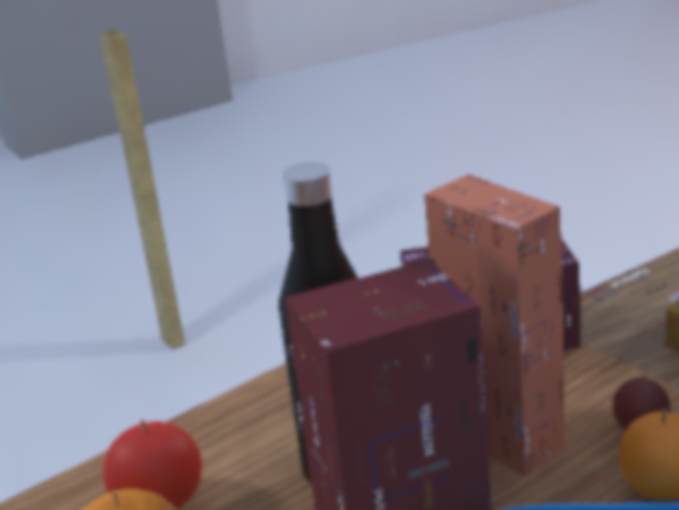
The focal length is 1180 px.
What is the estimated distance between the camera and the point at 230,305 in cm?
263.8

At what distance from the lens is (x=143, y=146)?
2299 millimetres

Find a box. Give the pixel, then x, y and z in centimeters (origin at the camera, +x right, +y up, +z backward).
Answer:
(392, 412), at (3.2, -9.5, -71.7)

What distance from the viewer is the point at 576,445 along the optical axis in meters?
0.851

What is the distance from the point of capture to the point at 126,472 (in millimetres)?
806

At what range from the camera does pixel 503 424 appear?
0.823 metres

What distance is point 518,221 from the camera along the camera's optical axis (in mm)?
746

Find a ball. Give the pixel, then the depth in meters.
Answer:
(639,400), 0.830 meters
